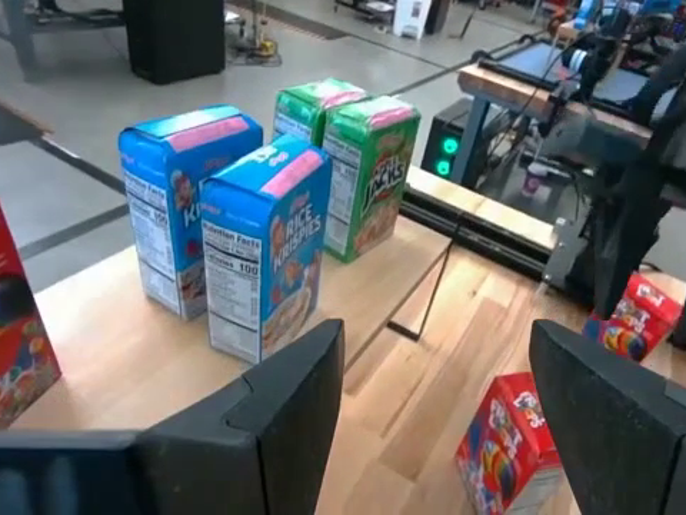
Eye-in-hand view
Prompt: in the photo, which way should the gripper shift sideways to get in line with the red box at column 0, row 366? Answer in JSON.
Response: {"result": "left"}

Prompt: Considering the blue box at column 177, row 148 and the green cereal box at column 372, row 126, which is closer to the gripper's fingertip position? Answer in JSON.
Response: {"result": "blue box"}

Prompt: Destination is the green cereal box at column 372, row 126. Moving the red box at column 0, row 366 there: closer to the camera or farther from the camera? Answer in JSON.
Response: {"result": "farther"}

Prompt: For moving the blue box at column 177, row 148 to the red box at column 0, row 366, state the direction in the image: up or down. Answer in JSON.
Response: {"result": "down"}

